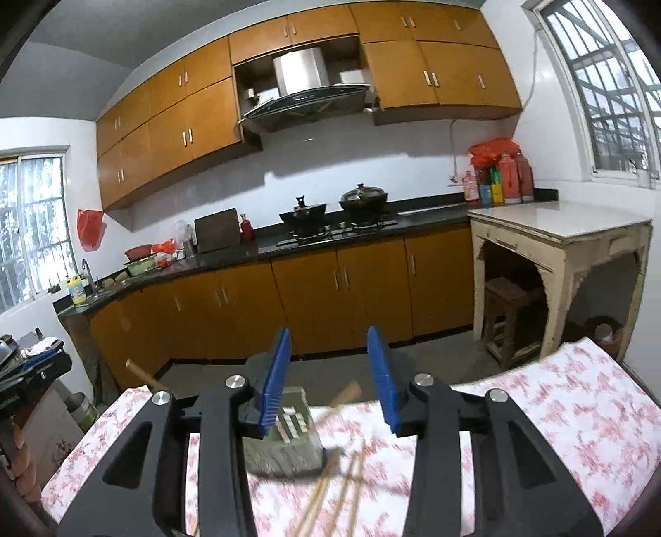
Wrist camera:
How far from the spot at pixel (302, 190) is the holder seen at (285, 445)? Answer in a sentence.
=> The distance separating the holder seen at (285, 445) and the spot at pixel (302, 190) is roughly 179.2cm.
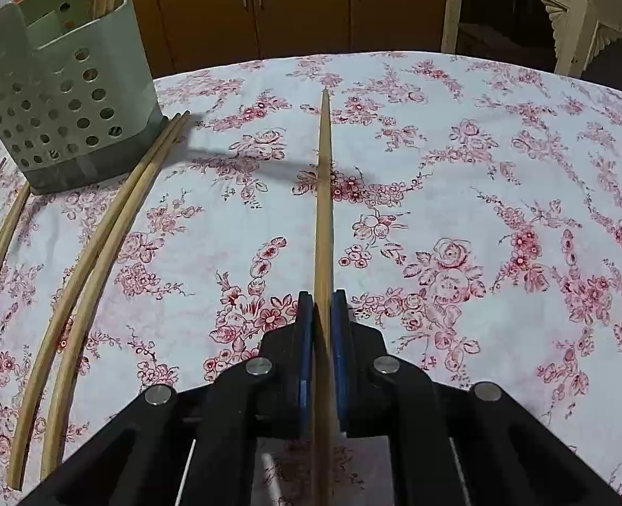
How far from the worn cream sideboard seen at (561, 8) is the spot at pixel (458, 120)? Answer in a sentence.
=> The distance separating the spot at pixel (458, 120) and the worn cream sideboard seen at (561, 8) is roughly 65.1cm.
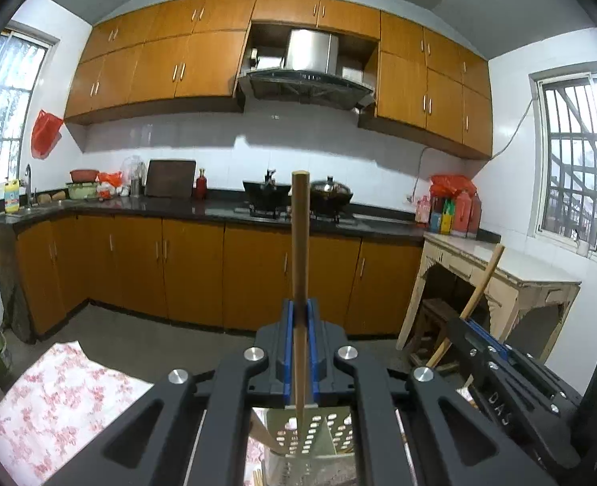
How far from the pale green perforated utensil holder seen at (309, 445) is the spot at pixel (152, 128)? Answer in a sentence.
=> The distance separating the spot at pixel (152, 128) and the pale green perforated utensil holder seen at (309, 445) is roughly 218.9cm.
